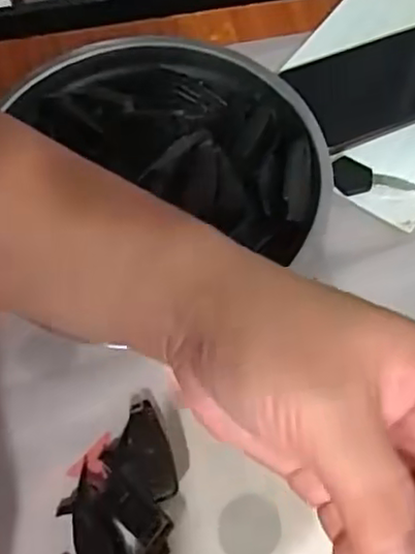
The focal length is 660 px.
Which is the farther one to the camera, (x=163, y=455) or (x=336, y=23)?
(x=336, y=23)

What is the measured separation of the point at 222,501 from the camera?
1.201 ft

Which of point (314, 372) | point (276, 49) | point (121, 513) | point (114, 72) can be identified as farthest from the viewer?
point (276, 49)

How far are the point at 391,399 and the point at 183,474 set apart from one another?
207mm

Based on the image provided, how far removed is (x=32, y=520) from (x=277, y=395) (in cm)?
23.5

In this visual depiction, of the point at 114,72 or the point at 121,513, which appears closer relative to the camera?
the point at 121,513

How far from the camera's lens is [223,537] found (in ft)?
1.177

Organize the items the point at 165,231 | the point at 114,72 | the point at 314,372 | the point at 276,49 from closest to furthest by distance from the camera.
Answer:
the point at 314,372
the point at 165,231
the point at 114,72
the point at 276,49

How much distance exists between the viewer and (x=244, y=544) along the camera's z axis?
14.03 inches

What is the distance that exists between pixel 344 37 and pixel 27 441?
34.5 cm

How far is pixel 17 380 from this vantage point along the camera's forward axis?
0.389 meters

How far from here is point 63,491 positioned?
1.215ft

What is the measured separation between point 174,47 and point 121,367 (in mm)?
203

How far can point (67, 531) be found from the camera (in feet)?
1.186

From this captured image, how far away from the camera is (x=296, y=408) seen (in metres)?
0.176

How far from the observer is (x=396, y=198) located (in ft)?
1.410

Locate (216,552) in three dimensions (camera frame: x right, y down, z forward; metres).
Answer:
(0.006, 0.138, 0.356)

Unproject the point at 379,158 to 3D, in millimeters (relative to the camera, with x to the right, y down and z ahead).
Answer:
(118, -81, 440)

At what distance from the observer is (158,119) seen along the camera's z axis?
1.205 ft

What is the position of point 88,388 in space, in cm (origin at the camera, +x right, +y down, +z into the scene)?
(-6.4, 5.9, 38.5)

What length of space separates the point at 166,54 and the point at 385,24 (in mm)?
179

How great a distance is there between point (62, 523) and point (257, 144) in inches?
8.88
